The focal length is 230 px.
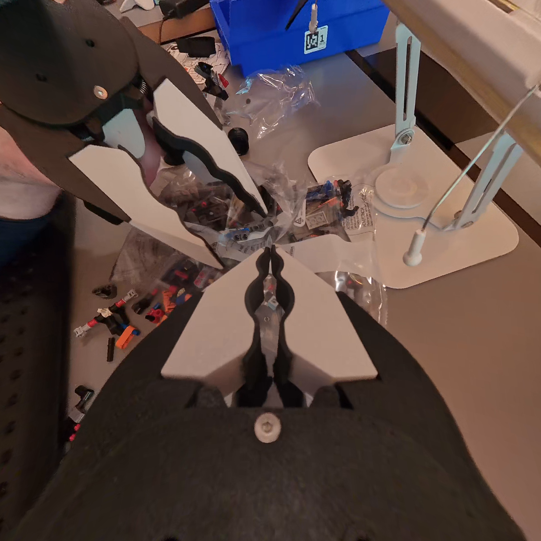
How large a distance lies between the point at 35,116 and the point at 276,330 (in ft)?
0.713

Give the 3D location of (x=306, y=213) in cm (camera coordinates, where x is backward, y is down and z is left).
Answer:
(-26.6, -6.7, -4.2)

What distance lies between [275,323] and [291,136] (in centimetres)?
28.4

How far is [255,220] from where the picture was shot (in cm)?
21.4

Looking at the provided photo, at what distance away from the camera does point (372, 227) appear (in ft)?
0.741

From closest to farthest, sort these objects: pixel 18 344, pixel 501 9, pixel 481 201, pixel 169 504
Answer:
pixel 169 504 → pixel 501 9 → pixel 481 201 → pixel 18 344

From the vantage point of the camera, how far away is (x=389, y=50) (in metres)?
0.414

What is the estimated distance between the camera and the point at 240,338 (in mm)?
74

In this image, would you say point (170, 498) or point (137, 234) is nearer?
point (170, 498)

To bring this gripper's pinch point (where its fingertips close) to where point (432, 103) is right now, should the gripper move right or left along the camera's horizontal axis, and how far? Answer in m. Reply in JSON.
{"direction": "right", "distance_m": 0.246}

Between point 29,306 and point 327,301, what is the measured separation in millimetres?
317

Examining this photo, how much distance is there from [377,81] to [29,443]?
2.075 ft

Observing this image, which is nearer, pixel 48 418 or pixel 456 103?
pixel 48 418

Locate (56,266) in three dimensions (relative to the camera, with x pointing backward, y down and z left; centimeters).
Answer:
(-26.7, -0.4, 25.2)

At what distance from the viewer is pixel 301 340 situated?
7.4 centimetres

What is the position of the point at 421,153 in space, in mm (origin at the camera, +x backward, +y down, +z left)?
(-301, -156, -200)

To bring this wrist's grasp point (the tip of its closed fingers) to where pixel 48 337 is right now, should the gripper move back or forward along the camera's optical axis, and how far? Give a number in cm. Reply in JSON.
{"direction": "forward", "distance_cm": 7.8}

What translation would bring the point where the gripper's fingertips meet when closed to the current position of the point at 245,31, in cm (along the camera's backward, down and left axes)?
(-20.3, -36.0, 4.0)

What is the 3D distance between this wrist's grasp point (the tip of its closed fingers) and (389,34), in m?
0.572

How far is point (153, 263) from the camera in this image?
26.2 centimetres

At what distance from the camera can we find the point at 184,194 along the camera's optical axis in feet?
0.915

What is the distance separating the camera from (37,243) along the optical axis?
0.273 m

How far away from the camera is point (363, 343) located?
0.073 metres

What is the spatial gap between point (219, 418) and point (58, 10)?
194mm

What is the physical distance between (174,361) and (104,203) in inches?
4.29

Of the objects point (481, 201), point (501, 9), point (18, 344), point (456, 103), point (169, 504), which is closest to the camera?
point (169, 504)

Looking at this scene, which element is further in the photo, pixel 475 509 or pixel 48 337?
pixel 48 337
